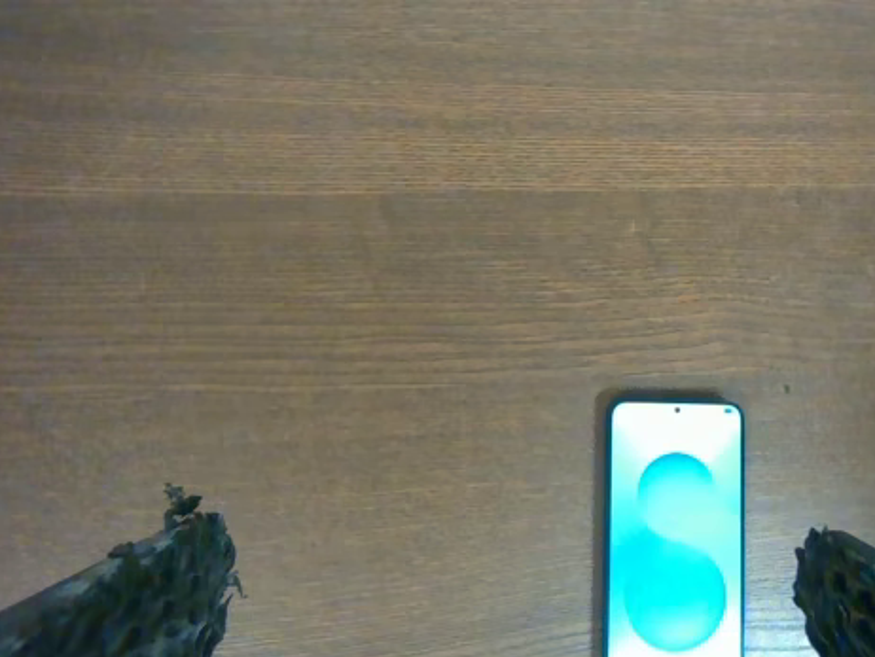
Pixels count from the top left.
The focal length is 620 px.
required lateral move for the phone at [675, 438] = right
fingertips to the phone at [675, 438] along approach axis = 0.204 m
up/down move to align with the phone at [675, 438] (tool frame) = 0.120 m down
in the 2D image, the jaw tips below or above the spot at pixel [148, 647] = above
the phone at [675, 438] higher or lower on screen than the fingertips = higher
